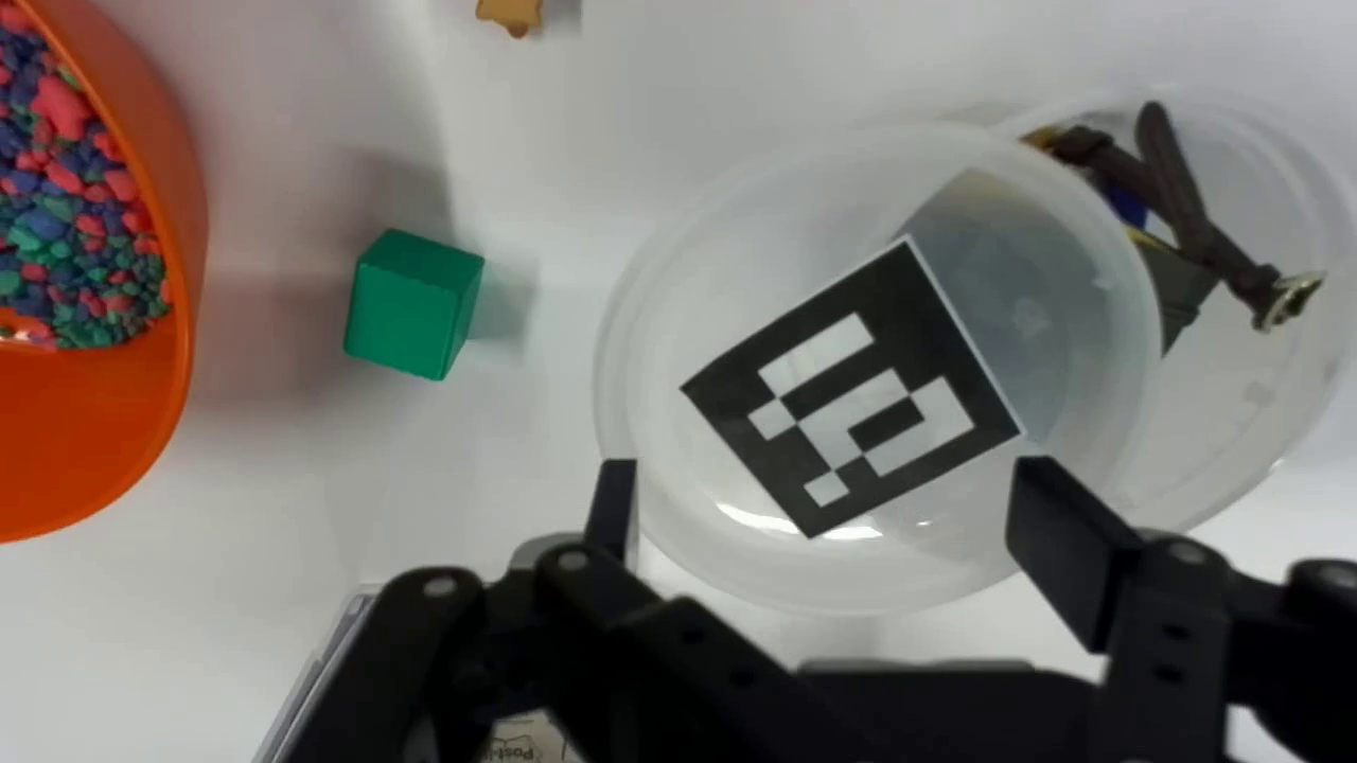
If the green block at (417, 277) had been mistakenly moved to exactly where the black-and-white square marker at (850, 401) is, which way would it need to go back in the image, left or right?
left
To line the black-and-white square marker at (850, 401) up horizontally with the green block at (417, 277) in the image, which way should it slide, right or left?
left
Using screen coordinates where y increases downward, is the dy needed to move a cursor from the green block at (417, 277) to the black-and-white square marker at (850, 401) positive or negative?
positive
